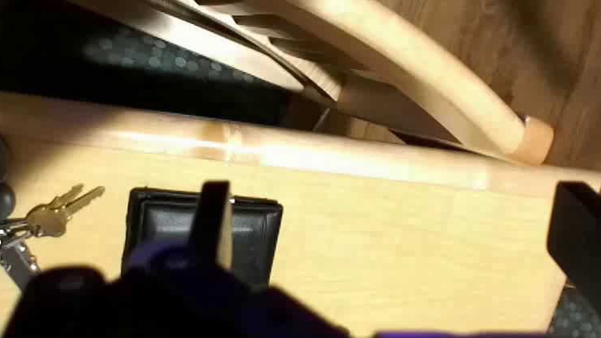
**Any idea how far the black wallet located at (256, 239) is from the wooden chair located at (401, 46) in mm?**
195 millimeters.

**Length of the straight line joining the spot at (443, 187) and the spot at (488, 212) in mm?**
55 millimeters.

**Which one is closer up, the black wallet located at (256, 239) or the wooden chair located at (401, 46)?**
The wooden chair.

